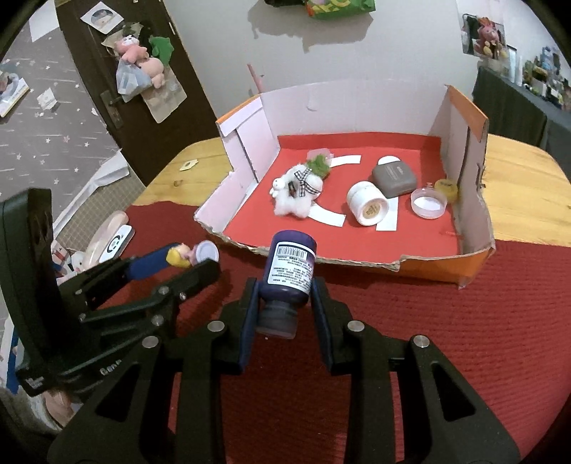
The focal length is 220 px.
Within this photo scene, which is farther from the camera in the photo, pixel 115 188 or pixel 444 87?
pixel 115 188

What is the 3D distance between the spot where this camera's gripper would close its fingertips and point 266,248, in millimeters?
56

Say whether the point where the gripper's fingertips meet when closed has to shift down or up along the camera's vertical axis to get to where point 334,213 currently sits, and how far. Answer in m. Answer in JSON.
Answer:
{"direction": "up", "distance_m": 0.052}

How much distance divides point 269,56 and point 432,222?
4.519 ft

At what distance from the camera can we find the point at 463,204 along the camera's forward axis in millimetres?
173

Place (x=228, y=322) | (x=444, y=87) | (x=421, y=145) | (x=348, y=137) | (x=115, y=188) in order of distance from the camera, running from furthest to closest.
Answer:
(x=115, y=188)
(x=348, y=137)
(x=421, y=145)
(x=444, y=87)
(x=228, y=322)

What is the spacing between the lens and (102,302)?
0.409ft

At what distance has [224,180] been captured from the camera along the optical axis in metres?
0.260

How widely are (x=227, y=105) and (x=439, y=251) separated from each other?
1.728 m

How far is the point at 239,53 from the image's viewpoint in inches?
42.49

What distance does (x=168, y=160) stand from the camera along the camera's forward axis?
1.282 m

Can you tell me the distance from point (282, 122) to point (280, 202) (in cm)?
15.6

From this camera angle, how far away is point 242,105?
0.267 metres

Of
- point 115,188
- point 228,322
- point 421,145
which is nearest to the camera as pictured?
point 228,322

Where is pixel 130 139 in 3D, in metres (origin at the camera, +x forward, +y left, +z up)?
(0.987, 0.908, 0.524)

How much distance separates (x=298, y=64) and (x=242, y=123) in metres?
1.139

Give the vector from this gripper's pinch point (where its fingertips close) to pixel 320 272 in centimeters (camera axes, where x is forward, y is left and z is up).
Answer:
(6.8, -3.2, -0.4)

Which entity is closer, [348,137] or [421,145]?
[421,145]

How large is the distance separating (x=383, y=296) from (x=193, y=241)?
0.787 feet

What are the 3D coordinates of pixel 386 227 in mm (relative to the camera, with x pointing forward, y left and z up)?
(200, -101, 0)

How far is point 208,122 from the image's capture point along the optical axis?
1.534 metres

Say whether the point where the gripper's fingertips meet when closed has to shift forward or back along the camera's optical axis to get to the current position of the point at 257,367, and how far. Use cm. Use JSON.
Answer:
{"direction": "forward", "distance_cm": 2.5}

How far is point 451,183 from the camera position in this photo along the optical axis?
19.3 cm

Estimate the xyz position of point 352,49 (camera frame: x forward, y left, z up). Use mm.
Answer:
(852, -365, 959)

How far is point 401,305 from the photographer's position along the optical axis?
0.153m

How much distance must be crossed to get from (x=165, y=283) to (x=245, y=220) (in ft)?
0.511

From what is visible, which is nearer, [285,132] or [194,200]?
[285,132]
